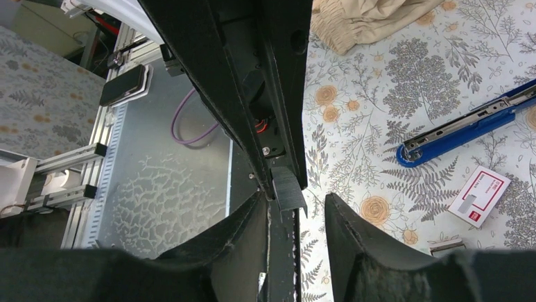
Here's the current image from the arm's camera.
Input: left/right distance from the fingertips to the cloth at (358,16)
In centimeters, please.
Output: right 10.1 centimeters
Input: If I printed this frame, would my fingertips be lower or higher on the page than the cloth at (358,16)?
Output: lower
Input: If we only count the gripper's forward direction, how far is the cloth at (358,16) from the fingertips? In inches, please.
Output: about 16.4 inches
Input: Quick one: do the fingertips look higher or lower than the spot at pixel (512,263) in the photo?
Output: higher
